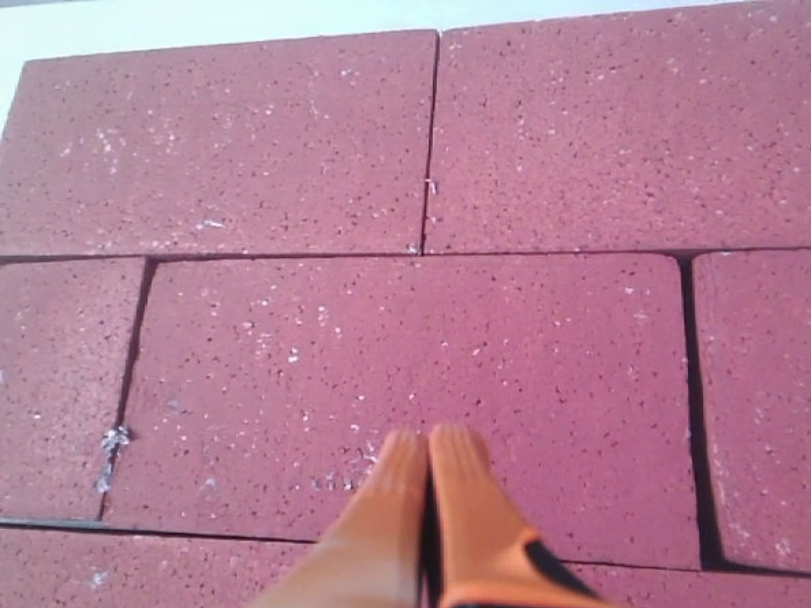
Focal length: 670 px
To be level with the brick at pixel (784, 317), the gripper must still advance 133 mm.
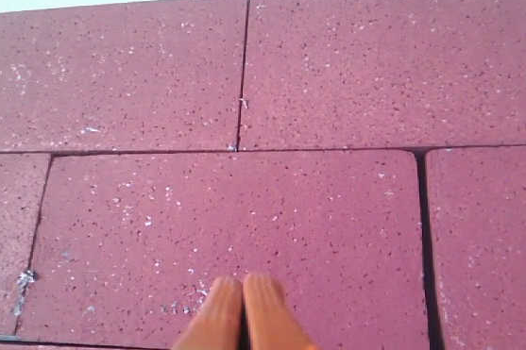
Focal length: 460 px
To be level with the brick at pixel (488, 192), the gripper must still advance 133 mm.
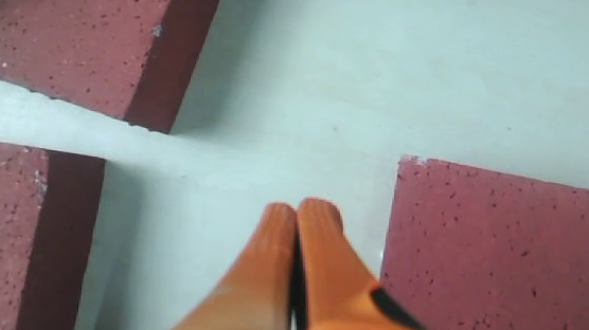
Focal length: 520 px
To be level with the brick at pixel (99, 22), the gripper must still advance 153 mm.
